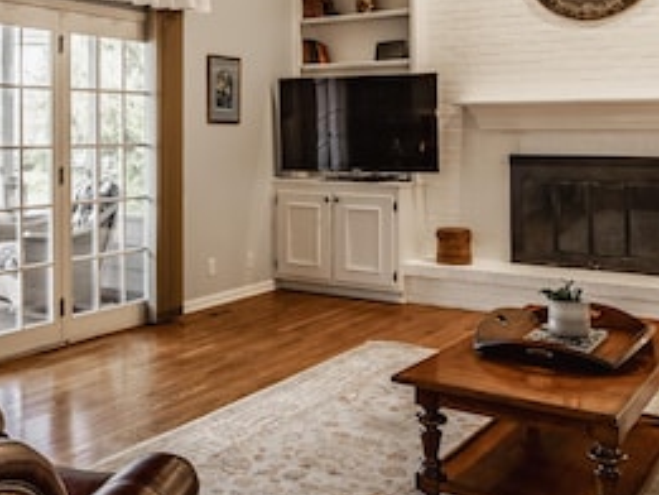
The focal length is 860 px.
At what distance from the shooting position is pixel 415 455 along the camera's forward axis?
339 cm

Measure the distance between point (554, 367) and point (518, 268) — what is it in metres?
3.33

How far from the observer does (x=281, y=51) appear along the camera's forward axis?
677 centimetres

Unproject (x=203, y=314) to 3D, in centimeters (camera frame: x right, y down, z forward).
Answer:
(-89, 46, 597)

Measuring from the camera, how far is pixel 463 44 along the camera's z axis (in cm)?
640

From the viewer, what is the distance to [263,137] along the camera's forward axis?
21.9ft

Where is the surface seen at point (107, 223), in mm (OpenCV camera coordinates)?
(-1425, -156, 5372)

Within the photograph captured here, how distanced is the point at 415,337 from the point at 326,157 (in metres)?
1.72

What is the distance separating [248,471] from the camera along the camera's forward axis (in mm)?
3212

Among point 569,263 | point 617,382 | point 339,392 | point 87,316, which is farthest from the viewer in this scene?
point 569,263

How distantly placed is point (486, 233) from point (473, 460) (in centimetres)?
362

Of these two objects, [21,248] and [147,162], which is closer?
[21,248]

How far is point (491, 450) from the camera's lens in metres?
3.16

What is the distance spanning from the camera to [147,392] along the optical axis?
4161 mm

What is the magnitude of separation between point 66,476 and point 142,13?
4.30m

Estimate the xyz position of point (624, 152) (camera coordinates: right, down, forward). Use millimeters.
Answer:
(1987, -655, 5959)

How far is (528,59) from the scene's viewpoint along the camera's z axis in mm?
6187

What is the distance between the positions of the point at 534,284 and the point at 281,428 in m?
2.90

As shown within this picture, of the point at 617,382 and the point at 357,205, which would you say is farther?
the point at 357,205

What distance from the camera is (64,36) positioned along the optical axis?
16.0 feet

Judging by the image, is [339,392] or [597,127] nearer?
[339,392]

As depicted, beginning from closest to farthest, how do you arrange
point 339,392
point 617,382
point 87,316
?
point 617,382 → point 339,392 → point 87,316

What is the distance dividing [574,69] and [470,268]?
1571mm
